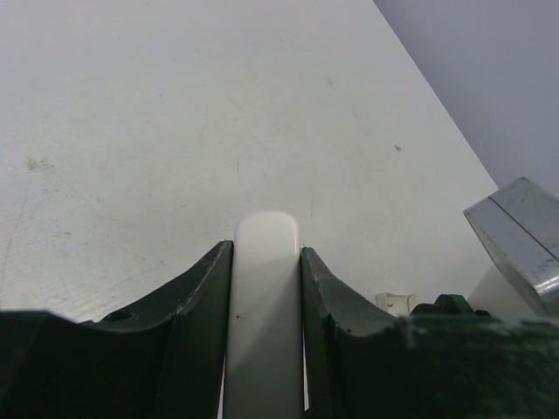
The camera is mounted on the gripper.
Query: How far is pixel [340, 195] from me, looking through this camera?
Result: 17.1 in
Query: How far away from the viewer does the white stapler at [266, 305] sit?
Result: 4.7 in
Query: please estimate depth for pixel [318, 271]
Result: 4.3 in
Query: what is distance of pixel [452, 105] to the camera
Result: 25.4 in
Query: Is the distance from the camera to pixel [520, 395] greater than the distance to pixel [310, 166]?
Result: no
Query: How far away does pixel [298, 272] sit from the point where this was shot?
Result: 5.0 in
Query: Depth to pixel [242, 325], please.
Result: 4.7 in
